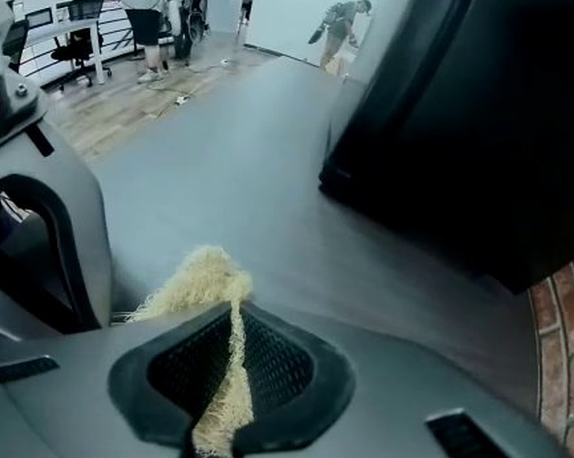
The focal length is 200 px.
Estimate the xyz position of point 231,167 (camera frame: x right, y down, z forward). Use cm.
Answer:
(-6.0, -6.7, 20.8)

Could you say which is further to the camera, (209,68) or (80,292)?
(209,68)

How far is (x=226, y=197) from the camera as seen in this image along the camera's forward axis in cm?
18.5

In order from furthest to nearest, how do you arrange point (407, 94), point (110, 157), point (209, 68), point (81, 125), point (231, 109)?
1. point (209, 68)
2. point (81, 125)
3. point (231, 109)
4. point (110, 157)
5. point (407, 94)

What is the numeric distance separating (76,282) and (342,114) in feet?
0.928

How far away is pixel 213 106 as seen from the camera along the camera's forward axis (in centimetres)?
26.5

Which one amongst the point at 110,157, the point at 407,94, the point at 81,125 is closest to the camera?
the point at 407,94

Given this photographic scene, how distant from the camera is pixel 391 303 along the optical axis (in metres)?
0.189

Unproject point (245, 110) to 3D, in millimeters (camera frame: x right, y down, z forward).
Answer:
(-62, -192, 285)

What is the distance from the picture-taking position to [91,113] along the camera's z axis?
0.925m

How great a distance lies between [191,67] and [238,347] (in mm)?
2823

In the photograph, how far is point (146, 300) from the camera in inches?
4.50

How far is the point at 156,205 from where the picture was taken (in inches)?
5.99

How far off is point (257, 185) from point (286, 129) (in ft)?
0.459

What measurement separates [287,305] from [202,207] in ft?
0.363

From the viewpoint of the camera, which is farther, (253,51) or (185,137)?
(253,51)

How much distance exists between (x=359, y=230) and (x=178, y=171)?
0.204 meters

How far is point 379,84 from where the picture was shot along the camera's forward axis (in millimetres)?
137

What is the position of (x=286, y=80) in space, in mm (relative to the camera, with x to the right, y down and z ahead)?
(15, -379, 438)

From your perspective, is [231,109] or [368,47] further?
[231,109]

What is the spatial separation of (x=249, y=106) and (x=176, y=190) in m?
0.221

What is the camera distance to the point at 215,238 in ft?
0.523

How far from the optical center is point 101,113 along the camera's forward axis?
0.963 meters
